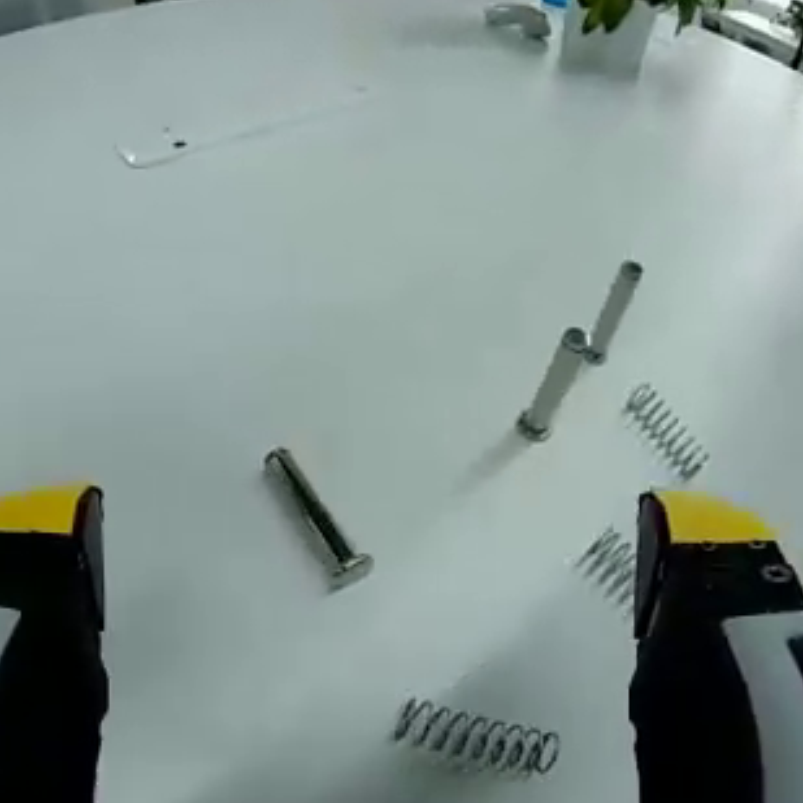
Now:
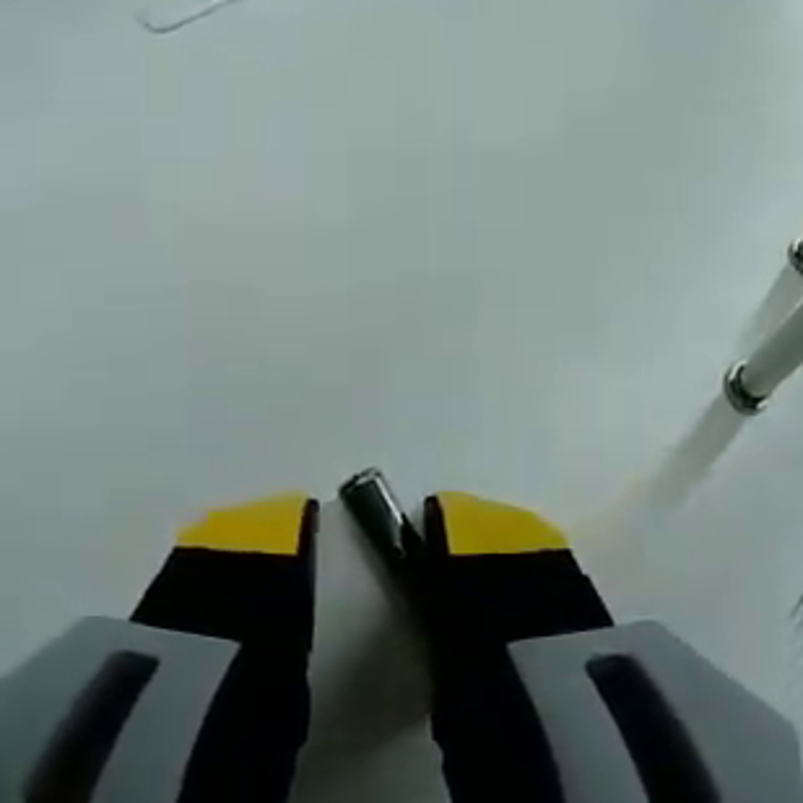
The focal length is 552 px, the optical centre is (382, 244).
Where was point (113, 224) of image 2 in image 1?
[97, 303]
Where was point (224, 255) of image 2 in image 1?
[179, 331]
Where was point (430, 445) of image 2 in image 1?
[309, 449]
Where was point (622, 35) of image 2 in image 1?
[476, 199]
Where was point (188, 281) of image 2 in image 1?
[153, 345]
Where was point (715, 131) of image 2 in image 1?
[534, 268]
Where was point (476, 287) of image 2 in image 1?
[345, 361]
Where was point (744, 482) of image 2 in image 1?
[528, 485]
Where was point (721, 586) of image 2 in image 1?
[512, 548]
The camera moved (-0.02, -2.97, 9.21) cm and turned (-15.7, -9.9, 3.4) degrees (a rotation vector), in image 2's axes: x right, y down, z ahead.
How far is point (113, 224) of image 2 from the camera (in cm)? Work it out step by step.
Match in image 1: (97, 303)
Lens distortion: too large to triangulate
Depth by eye ≈ 19.4 cm
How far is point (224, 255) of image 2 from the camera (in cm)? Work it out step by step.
Match in image 1: (179, 331)
Lens distortion: too large to triangulate
Depth by eye ≈ 18.1 cm
